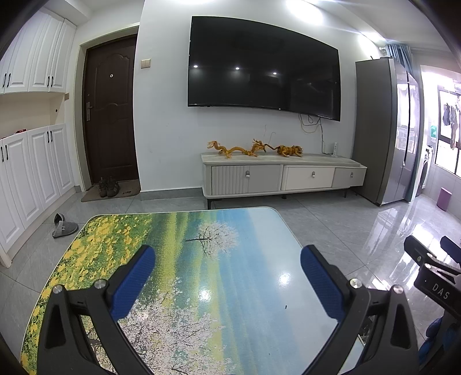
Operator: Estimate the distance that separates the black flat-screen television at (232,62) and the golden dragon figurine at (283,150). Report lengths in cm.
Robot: 88.9 cm
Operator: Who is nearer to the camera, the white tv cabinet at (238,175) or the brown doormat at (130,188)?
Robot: the white tv cabinet
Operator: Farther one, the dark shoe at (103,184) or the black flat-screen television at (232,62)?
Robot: the dark shoe
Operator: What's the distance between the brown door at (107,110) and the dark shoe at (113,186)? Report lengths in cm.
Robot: 98.5 cm
